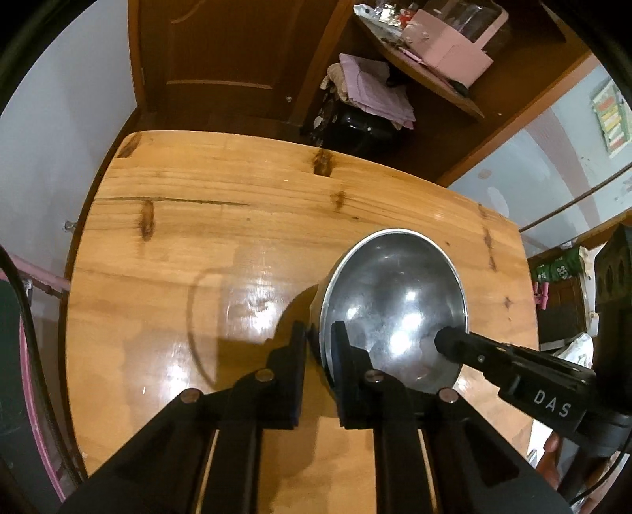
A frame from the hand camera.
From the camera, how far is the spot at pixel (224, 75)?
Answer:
79.9 centimetres.
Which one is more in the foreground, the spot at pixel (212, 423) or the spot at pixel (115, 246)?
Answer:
The spot at pixel (212, 423).
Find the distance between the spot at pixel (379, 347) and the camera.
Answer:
14.1 centimetres.
